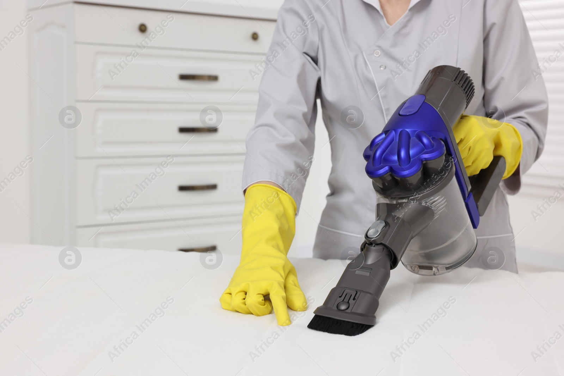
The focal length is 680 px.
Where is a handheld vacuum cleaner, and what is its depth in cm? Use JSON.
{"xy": [413, 201], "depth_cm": 94.0}
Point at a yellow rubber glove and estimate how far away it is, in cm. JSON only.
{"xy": [265, 257], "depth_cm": 104.4}
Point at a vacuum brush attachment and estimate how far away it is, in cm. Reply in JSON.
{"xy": [354, 299], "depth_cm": 89.5}
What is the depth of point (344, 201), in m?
1.336
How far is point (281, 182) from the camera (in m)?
1.160
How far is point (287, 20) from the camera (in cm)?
130.4
